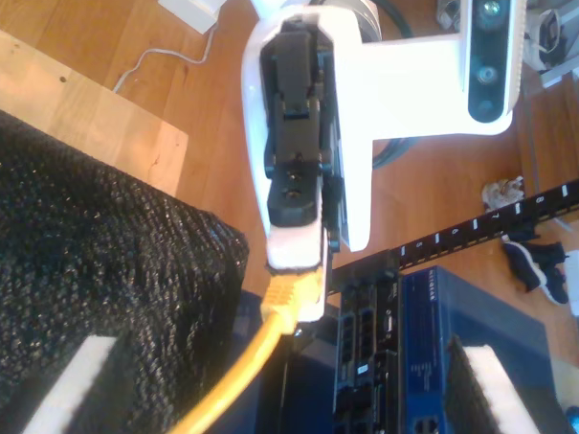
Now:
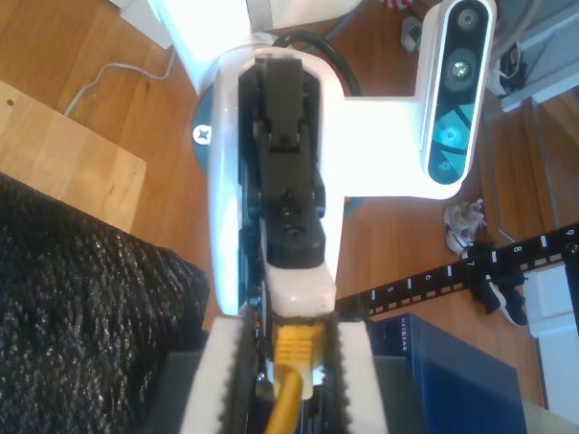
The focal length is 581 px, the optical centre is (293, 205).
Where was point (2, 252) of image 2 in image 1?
[62, 210]
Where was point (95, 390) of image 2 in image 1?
[147, 336]
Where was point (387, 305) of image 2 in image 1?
[416, 260]
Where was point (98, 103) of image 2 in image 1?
[139, 87]
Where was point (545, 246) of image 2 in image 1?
[565, 195]
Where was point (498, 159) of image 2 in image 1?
[538, 136]
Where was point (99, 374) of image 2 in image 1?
[150, 322]
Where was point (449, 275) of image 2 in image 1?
[474, 228]
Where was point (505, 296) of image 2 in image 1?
[546, 274]
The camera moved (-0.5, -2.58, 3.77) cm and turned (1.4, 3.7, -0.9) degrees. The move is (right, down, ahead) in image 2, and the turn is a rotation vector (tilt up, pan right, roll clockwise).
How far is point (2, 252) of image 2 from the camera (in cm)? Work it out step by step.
Match in image 1: (62, 210)
Lens distortion: small
With the camera's turn undone = (62, 210) rotated by (-1.4, -3.7, 0.9) degrees = (17, 221)
Shift in y = 221 - 252 = -31 px
Pixels from centre = 221 - 205 = 16 px
Depth = (focal length · move down - pixels from centre · move ahead) / shift = (581 · (-2.58) - 16 · 3.77) / (-31) = (-1498.98 - 60.32) / (-31) = -1559.3 / (-31) = 50.3 cm
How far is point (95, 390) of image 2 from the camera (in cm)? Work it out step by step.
Match in image 1: (147, 336)
Lens distortion: small
With the camera's turn undone = (147, 336) rotated by (-1.4, -3.7, 0.9) degrees = (103, 351)
Shift in y = 351 - 390 = -39 px
Pixels from centre = 351 - 205 = 146 px
Depth = (focal length · move down - pixels from centre · move ahead) / shift = (581 · (-2.58) - 146 · 3.77) / (-39) = (-1498.98 - 550.42) / (-39) = -2049.4 / (-39) = 52.5 cm
